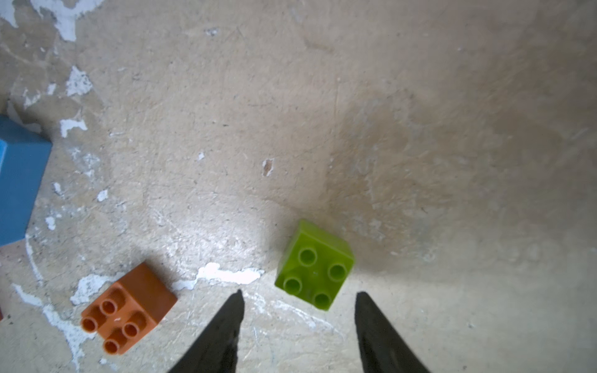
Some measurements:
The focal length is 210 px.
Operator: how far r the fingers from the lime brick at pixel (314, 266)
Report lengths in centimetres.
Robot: 2.0
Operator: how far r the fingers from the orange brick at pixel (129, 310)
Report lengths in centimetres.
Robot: 9.6
